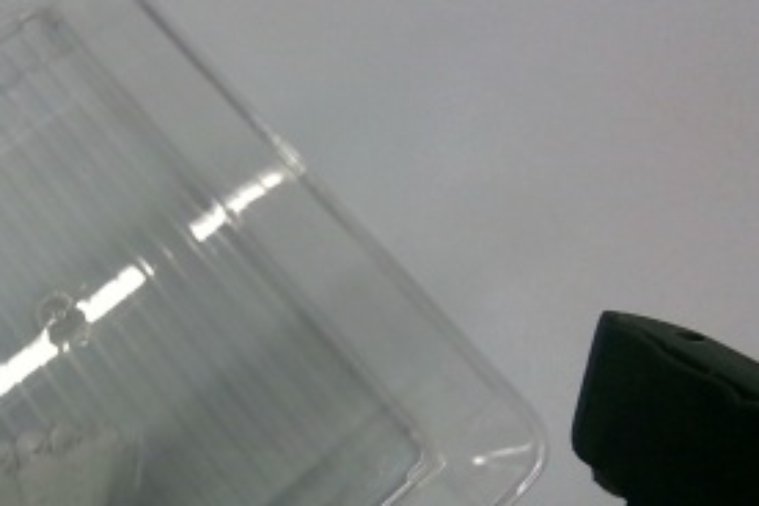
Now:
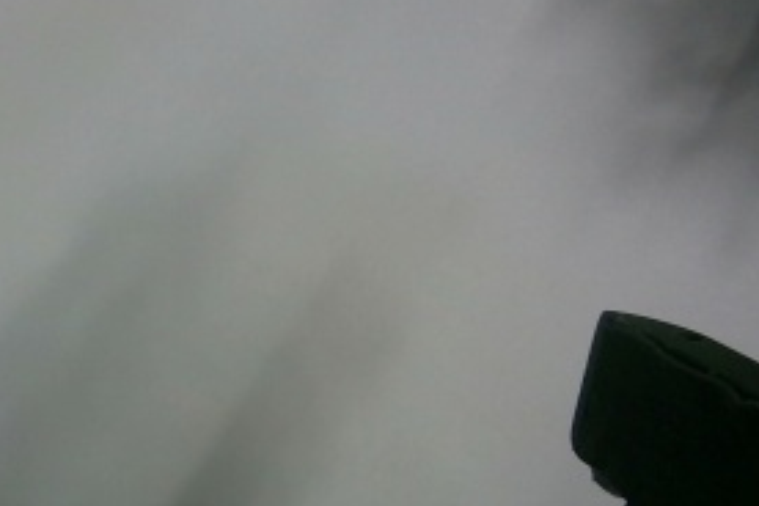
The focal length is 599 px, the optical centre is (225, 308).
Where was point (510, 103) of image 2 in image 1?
out of view
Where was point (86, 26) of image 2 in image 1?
out of view
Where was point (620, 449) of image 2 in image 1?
on the gripper
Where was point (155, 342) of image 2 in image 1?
[539, 132]
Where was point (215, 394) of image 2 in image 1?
[588, 190]
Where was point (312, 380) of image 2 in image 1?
[680, 204]
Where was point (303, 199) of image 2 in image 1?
[702, 48]
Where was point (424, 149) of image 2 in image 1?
out of view
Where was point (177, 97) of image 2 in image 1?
out of view
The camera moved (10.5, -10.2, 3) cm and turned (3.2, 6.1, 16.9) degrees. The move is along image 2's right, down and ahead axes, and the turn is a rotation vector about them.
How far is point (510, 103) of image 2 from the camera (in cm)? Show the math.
In image 1: out of view, so can't triangulate
Depth by eye ≈ 26.5 cm
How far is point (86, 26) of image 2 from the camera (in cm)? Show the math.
In image 1: out of view, so can't triangulate
Depth by eye ≈ 27.6 cm
